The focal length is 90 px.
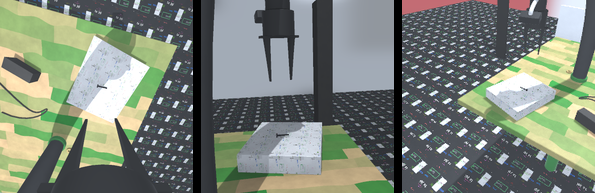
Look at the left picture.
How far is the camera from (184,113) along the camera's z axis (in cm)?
130.4

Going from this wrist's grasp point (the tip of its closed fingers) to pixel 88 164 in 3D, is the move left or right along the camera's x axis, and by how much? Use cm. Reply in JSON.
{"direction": "left", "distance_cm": 5.4}

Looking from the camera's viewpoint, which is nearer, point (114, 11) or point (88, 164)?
point (88, 164)

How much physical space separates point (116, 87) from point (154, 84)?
0.169 metres

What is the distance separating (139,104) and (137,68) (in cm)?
17.0

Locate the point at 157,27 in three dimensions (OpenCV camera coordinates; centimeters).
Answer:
(66.8, -75.5, 99.2)

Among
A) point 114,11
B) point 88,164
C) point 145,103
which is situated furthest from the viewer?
point 114,11

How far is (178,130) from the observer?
55.03 inches

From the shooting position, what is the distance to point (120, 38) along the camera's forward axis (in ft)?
1.071

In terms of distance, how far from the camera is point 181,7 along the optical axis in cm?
93.0

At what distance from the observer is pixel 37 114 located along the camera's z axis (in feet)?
1.443

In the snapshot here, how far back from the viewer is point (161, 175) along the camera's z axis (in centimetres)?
172.9

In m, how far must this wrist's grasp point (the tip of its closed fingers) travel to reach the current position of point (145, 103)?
0.302

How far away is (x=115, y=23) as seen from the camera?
0.997 m

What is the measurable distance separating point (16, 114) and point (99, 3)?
4.055 ft

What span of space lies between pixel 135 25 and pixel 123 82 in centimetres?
104.1

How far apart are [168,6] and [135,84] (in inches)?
48.33

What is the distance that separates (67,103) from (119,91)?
0.234m

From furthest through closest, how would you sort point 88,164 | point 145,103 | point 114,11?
point 114,11 > point 88,164 > point 145,103

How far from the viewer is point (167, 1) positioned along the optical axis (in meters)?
0.918

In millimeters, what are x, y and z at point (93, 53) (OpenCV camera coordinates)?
(-8, -142, 300)

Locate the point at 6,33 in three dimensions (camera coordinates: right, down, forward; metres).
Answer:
(-0.322, -0.227, 0.336)

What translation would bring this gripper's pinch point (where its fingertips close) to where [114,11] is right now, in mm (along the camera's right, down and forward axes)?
(181, -943, 782)

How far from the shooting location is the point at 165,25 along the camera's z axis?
0.984 meters

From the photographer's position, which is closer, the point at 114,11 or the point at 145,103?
the point at 145,103
